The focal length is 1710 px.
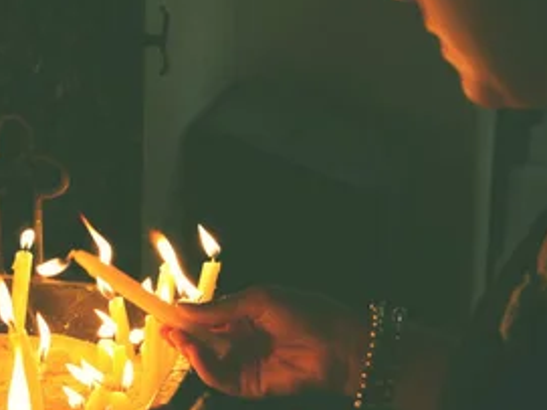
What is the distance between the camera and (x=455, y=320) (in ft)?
23.0

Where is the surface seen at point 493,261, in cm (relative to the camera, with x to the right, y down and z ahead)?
(91, 23, 717)

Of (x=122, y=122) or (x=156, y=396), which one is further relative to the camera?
(x=122, y=122)

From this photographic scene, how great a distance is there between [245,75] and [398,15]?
0.72m

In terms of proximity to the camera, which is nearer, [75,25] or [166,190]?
[75,25]

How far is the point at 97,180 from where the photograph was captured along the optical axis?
4.58m

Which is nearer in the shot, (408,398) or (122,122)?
(408,398)

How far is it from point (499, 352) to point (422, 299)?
5160 mm

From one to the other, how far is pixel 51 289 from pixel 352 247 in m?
3.49

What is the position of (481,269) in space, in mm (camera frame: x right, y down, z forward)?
(853, 265, 7091)

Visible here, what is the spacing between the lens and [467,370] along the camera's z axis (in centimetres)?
194

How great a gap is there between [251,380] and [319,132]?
13.7ft

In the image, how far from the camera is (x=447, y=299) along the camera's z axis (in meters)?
7.02

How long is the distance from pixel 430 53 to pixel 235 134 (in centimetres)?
95

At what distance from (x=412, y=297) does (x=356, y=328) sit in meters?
4.39

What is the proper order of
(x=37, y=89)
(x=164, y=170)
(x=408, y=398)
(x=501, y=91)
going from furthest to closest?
(x=164, y=170) → (x=37, y=89) → (x=408, y=398) → (x=501, y=91)

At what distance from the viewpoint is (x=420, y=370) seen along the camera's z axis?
103 inches

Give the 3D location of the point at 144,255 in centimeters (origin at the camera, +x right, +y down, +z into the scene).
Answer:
(-45, 18, 593)

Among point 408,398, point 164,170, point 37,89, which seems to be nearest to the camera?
point 408,398

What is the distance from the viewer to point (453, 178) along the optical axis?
6.99 m

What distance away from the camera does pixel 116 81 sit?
4.56 m

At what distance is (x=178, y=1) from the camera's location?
6.13 meters

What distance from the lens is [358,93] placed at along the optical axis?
707cm
